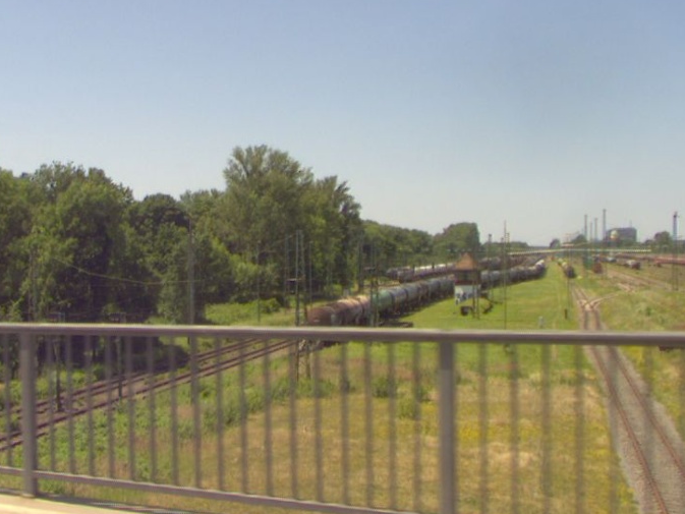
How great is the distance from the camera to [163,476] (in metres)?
43.4

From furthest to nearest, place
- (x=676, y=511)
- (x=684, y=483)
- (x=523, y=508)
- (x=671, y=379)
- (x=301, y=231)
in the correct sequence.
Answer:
1. (x=671, y=379)
2. (x=301, y=231)
3. (x=684, y=483)
4. (x=676, y=511)
5. (x=523, y=508)

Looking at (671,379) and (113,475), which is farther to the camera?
(671,379)

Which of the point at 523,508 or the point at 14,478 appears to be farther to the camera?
the point at 523,508

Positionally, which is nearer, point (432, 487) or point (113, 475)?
point (113, 475)

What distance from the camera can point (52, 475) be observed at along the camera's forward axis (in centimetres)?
3965

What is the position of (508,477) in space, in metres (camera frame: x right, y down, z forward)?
(6.87, 9.22, 45.83)

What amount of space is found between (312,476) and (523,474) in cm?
910

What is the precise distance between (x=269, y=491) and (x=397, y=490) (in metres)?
5.30

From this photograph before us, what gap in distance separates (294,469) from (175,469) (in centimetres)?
551

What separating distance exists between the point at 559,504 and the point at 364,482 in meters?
7.83

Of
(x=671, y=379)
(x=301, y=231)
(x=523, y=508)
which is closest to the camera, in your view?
(x=523, y=508)

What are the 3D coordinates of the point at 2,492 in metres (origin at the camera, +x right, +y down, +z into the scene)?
(-12.87, 8.69, 36.41)

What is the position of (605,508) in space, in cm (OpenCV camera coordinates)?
(960, 926, 4117)

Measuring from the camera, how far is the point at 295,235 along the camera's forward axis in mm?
71930

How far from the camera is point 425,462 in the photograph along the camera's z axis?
48702mm

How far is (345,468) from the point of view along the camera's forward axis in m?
47.1

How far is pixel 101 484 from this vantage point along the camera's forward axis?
129ft

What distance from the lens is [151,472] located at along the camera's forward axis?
43.0 m

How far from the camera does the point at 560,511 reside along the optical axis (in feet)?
130

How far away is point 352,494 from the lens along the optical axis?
138ft

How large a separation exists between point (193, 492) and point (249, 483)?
2.81 m

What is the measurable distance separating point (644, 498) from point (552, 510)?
6528mm
